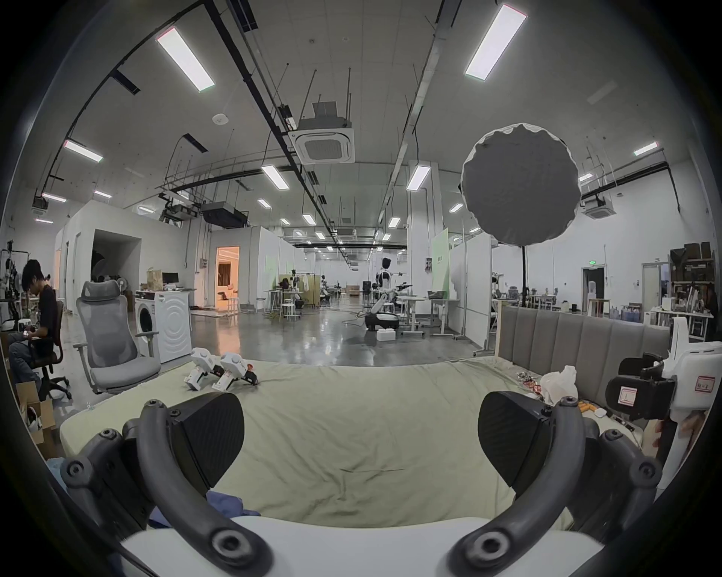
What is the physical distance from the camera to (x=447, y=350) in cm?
298.3

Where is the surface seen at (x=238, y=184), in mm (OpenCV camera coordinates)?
(-4454, -3805, 6307)

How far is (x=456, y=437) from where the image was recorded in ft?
1.716

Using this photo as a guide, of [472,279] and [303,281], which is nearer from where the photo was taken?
[472,279]

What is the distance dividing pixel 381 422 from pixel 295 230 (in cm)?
813.0

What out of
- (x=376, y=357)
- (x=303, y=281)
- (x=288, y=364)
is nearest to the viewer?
(x=288, y=364)

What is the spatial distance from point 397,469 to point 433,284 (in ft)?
14.521

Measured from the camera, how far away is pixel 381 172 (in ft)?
21.785

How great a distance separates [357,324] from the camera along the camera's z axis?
512.8cm

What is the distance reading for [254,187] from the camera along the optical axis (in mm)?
6793

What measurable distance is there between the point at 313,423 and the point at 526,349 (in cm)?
114.7

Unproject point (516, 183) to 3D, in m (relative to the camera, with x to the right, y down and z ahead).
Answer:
(0.947, -0.642, 0.970)

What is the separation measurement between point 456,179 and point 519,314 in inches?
284.60

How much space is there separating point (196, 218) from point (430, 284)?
825.8cm

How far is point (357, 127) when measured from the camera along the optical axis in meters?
4.609

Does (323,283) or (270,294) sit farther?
(323,283)

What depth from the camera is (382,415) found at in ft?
2.267

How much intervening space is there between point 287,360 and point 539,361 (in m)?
2.664

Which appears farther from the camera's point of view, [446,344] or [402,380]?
[446,344]

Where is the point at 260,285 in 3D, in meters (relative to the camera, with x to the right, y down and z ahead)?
(-3.394, -0.124, 6.688)

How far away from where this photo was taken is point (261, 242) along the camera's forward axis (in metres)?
6.774

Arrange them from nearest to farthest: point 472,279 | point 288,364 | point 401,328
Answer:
point 288,364 → point 472,279 → point 401,328

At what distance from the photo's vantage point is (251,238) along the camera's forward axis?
21.987 feet
